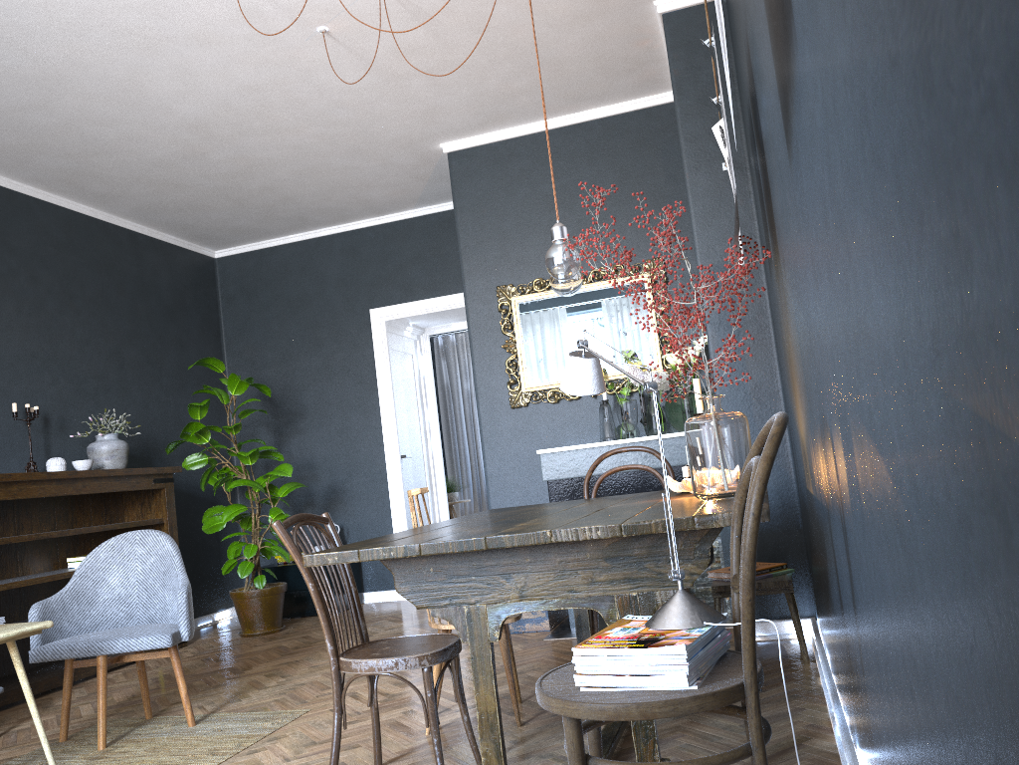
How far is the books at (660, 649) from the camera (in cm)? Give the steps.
Endpoints: (573, 651), (730, 634)
True size ≈ 31.1 cm
Size in pixels = √((730 - 573)² + (651 - 634)²) = 158 px
Focal length ≈ 880 px
Depth = focal length × true size / size in pixels = 880 × 31.1 / 158 = 173.2 cm
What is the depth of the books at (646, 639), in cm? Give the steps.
Endpoints: (594, 634), (727, 632)
True size ≈ 26.1 cm
Size in pixels = √((727 - 594)² + (634 - 632)²) = 133 px
Depth = focal length × true size / size in pixels = 880 × 26.1 / 133 = 172.7 cm
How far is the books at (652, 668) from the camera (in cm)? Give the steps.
Endpoints: (577, 673), (731, 638)
True size ≈ 31.1 cm
Size in pixels = √((731 - 577)² + (673 - 638)²) = 158 px
Depth = focal length × true size / size in pixels = 880 × 31.1 / 158 = 173.2 cm
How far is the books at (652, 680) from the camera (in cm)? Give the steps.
Endpoints: (574, 685), (707, 675)
True size ≈ 26.3 cm
Size in pixels = √((707 - 574)² + (685 - 675)²) = 133 px
Depth = focal length × true size / size in pixels = 880 × 26.3 / 133 = 174.0 cm
